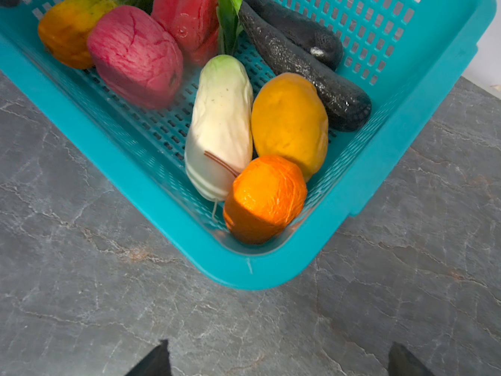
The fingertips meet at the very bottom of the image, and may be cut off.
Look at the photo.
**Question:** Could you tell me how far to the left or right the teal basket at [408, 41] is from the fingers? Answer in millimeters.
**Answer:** 112mm right

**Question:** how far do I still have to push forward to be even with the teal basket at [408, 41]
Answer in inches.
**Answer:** about 7.4in

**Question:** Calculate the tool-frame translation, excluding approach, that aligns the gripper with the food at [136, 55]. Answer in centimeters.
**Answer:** 10.8cm left / 10.4cm up

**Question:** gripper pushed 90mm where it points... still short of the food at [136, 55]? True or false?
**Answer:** true

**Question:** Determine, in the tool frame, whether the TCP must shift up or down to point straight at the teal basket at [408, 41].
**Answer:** up

